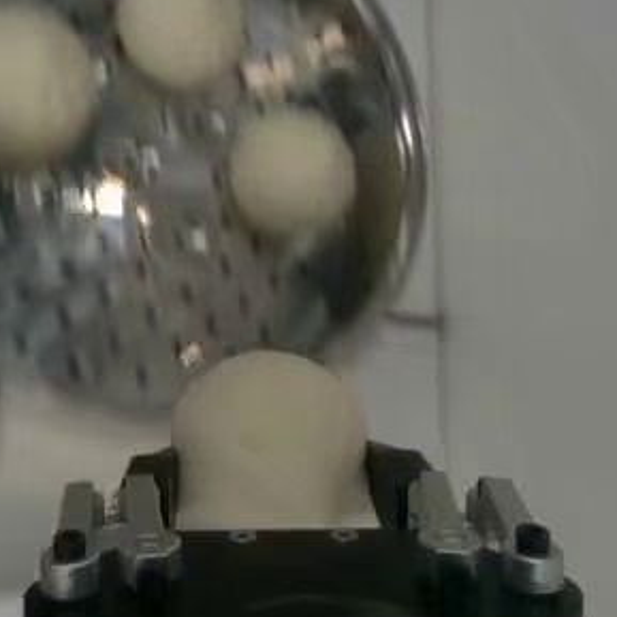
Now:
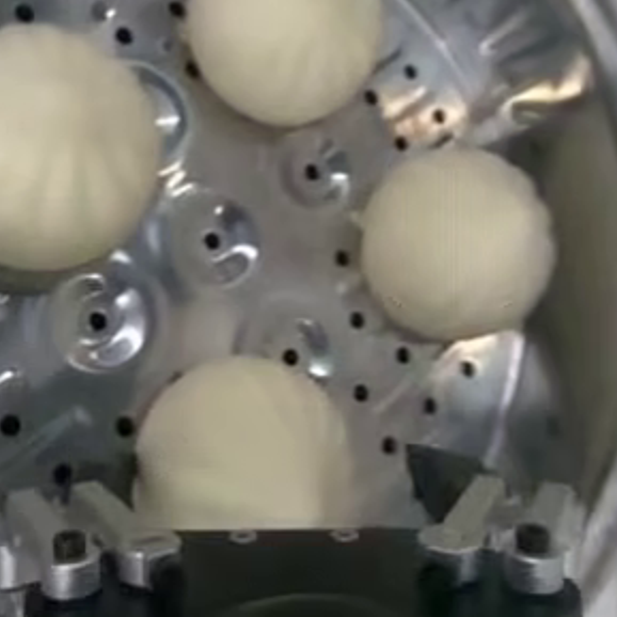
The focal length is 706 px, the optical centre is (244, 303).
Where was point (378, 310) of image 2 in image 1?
[240, 216]
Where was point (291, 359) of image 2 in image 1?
[181, 243]
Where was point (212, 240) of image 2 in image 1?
[131, 161]
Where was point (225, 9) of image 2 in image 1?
[143, 9]
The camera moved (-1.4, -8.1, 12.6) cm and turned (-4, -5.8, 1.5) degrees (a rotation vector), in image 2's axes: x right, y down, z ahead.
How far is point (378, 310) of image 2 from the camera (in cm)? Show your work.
Match in image 1: (240, 216)
Lens distortion: small
With the camera's turn undone = (240, 216) rotated by (4, 5.8, -1.5) degrees = (309, 164)
Shift in y = 164 - 310 = -146 px
Pixels from centre = 164 - 303 = -139 px
Depth = (focal length × move down - pixels from centre × move ahead) / shift = (706 × (-8.1) - (-139) × 12.6) / (-146) = (-5718.6 - (-1751.4)) / (-146) = -3967.2 / (-146) = 27.2 cm
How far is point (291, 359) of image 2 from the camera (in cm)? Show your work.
Match in image 1: (181, 243)
Lens distortion: small
With the camera's turn undone = (181, 243) rotated by (4, 5.8, -1.5) degrees = (250, 194)
Shift in y = 194 - 359 = -165 px
Pixels from centre = 194 - 303 = -109 px
Depth = (focal length × move down - pixels from centre × move ahead) / shift = (706 × (-8.1) - (-109) × 12.6) / (-165) = (-5718.6 - (-1373.4)) / (-165) = -4345.2 / (-165) = 26.3 cm
